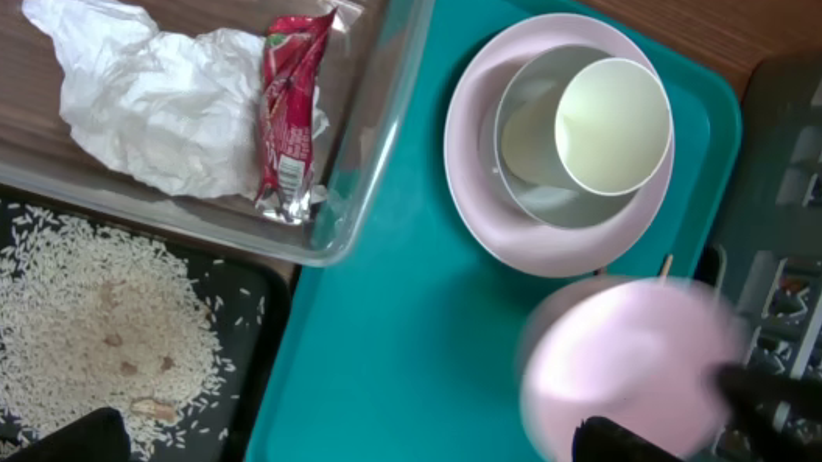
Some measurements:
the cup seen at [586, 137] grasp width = 3.6 inches
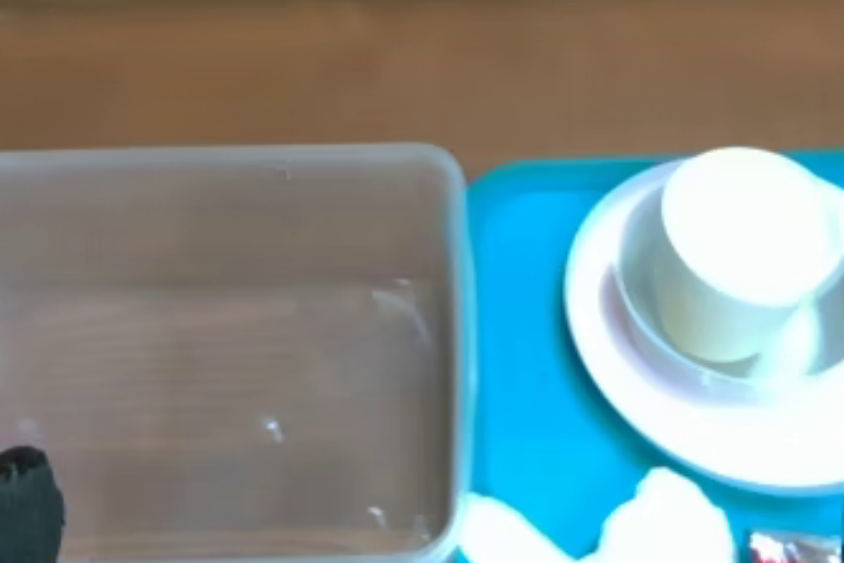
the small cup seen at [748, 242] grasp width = 3.8 inches
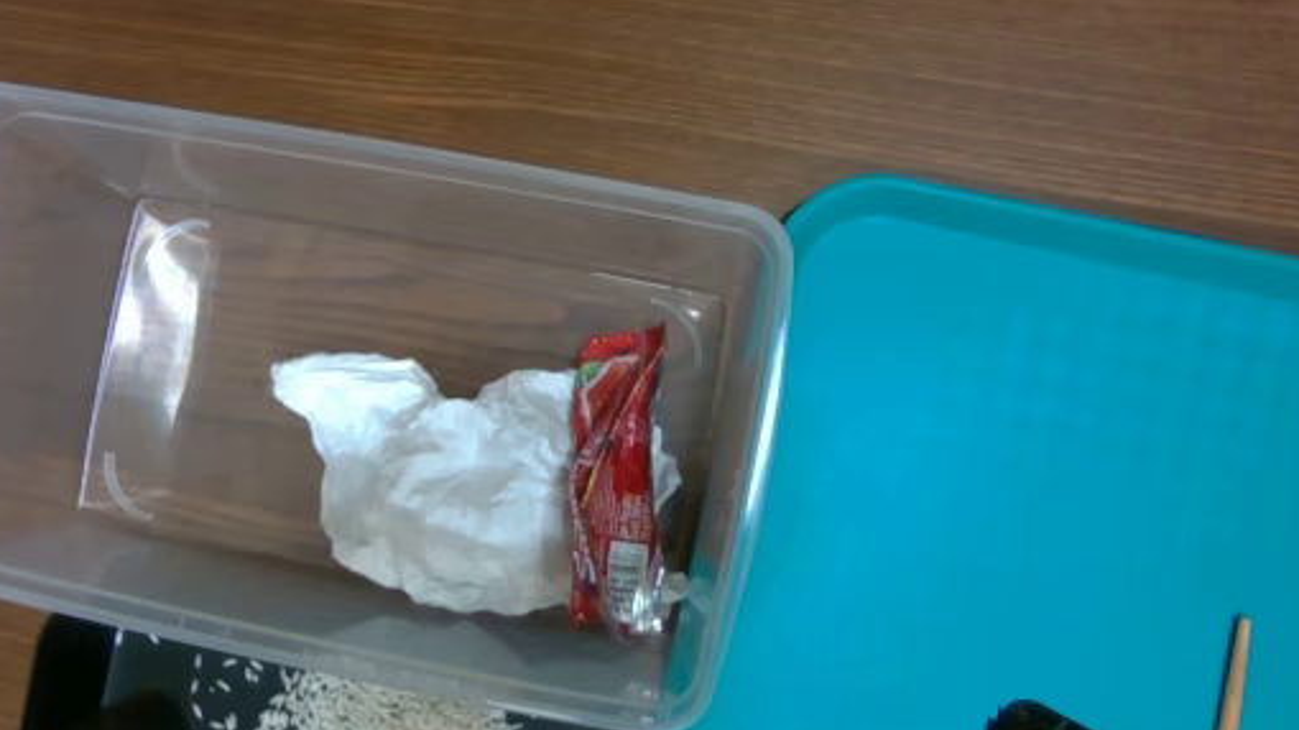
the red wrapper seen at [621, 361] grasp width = 1.4 inches
